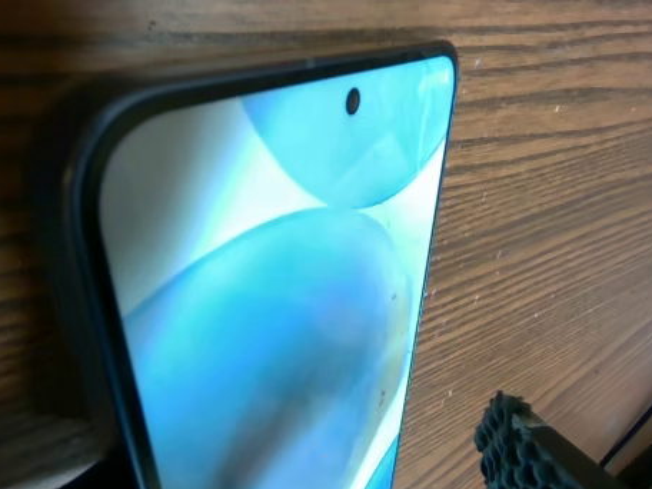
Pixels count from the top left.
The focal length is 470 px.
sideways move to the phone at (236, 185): Left 1 cm
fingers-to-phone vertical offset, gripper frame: Up 5 cm
